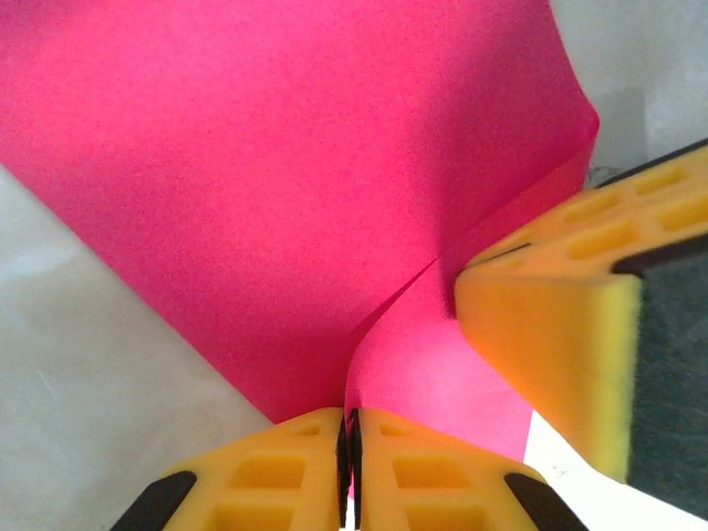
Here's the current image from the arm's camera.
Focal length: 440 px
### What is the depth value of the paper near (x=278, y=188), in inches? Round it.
3 inches

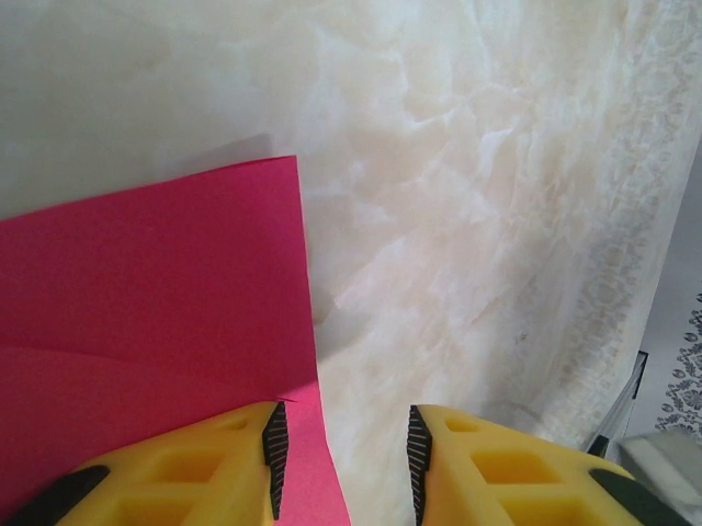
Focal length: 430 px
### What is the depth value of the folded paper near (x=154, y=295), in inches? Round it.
3 inches

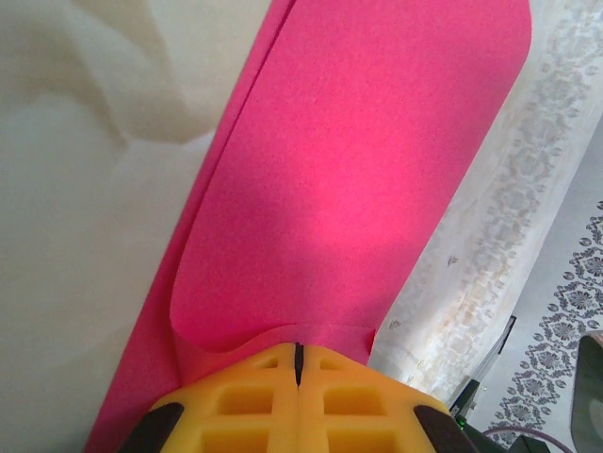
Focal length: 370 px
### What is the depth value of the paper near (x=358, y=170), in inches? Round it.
3 inches

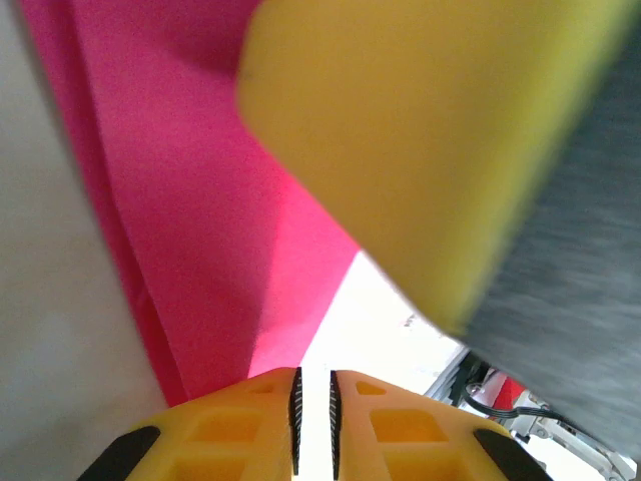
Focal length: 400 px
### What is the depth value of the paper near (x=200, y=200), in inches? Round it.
3 inches

